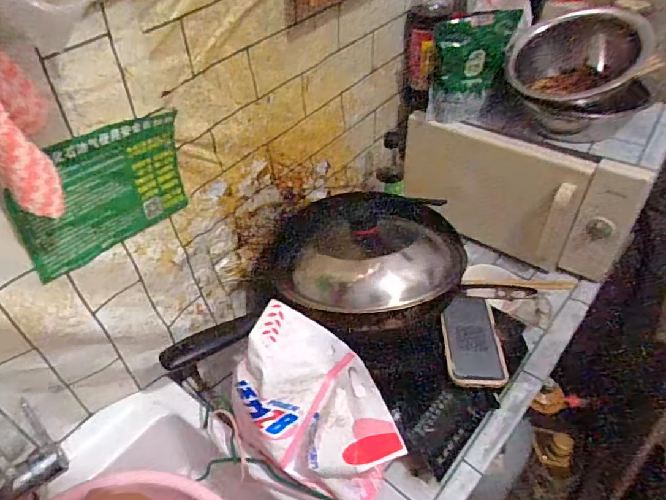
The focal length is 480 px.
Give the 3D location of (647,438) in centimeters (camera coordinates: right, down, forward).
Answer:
(58.9, 35.6, 96.2)

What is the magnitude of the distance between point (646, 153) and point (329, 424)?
2.232ft

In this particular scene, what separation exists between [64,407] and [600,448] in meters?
1.037

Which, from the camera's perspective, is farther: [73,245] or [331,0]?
[331,0]

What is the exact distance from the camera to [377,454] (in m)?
0.530

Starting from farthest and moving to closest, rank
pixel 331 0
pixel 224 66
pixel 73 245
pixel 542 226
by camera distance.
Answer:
pixel 542 226, pixel 331 0, pixel 224 66, pixel 73 245

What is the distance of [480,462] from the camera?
0.712 meters

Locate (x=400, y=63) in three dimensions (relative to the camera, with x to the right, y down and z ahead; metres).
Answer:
(0.128, -0.360, 0.939)

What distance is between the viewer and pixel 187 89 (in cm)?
57.7

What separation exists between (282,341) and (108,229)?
248 mm

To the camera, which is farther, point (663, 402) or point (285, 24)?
point (663, 402)

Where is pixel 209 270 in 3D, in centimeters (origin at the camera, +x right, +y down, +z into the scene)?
(-18.9, 3.1, 71.8)

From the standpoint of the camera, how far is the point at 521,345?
80.4 cm

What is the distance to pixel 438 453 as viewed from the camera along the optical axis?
0.672m

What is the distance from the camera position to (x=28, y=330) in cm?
51.8

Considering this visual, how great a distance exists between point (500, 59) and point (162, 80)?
597mm

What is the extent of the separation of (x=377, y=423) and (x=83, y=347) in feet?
1.226

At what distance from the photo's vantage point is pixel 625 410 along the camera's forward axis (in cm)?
100.6

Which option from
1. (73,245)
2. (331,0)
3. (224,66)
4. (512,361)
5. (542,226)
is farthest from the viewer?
(542,226)

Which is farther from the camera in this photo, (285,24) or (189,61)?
(285,24)

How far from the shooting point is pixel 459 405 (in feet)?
2.302

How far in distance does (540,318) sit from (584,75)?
0.431 m

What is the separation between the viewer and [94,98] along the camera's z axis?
0.486 m
